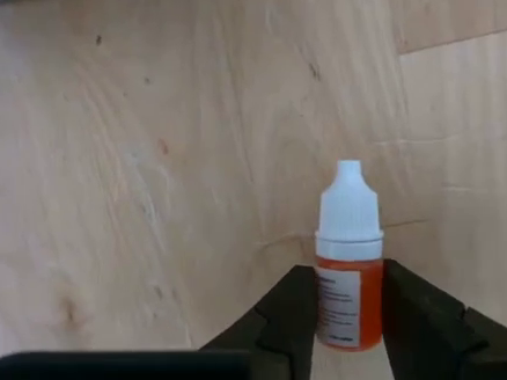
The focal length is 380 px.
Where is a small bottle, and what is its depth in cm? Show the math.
Pixel: (350, 233)
Endpoints: (349, 160), (349, 350)
Apparent size = 350 − 160 = 190 px
Real size ≈ 4.7 cm
Distance = focal length × real size ÷ apparent size = 380 × 4.7 ÷ 190 = 9.4 cm
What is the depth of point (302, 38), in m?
0.09
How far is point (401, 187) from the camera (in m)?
0.09
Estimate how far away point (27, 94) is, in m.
0.10
